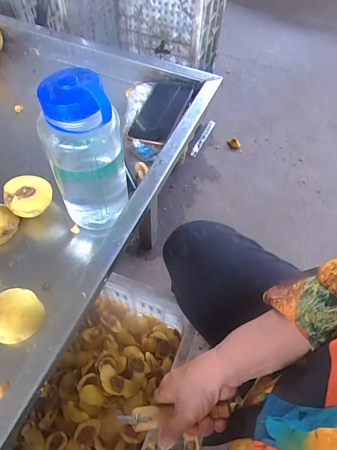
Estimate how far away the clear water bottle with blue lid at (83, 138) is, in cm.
39.7
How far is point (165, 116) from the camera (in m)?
0.578
